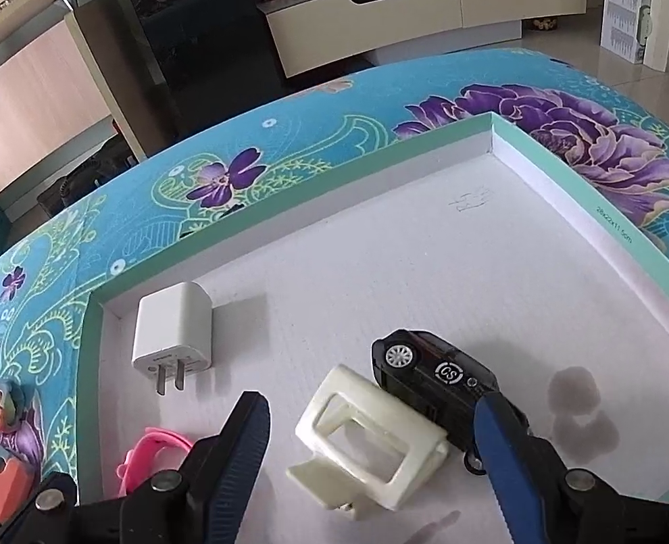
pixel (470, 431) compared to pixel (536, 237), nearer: Pixel (470, 431).
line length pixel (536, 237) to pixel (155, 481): 21 centimeters.
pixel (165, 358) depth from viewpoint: 20 centimeters.
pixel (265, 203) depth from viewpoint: 24 centimeters.
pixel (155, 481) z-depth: 7 centimeters.
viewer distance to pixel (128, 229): 31 centimeters.
